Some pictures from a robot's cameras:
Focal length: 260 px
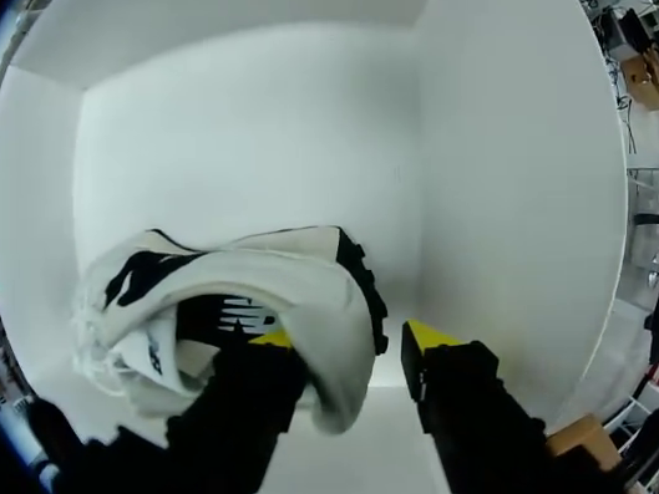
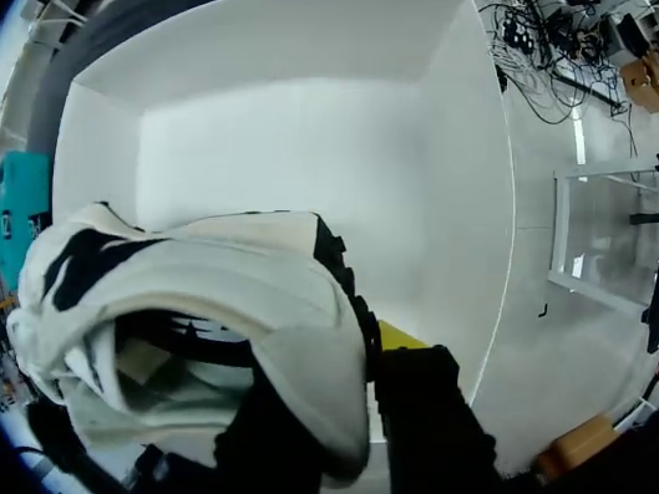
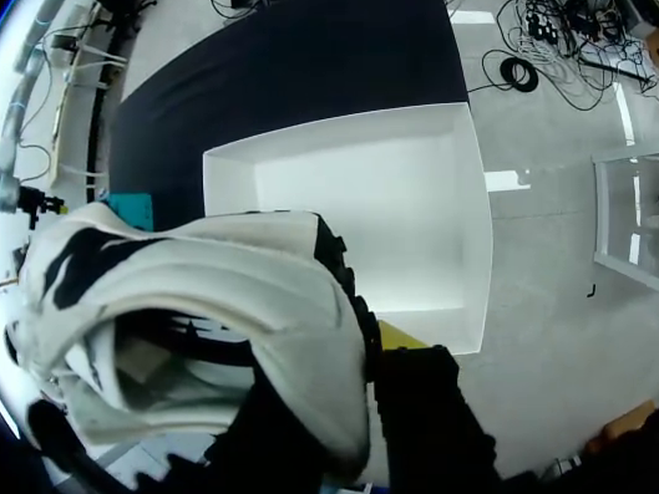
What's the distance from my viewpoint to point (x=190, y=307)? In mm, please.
82 millimetres.

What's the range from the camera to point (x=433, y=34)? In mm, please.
326 millimetres.

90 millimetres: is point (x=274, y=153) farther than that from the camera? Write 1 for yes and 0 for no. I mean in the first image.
1

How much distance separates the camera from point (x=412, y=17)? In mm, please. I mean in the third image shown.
328 millimetres.

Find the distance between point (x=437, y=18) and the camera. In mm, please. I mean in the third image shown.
313 millimetres.

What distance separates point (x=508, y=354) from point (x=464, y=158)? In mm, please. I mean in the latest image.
1305 millimetres.

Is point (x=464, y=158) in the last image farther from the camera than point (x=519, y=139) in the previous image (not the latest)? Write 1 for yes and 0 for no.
0

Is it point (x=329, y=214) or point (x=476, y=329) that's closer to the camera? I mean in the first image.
Point (x=476, y=329).

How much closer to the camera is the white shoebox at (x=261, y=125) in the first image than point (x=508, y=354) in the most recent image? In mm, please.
918 millimetres.

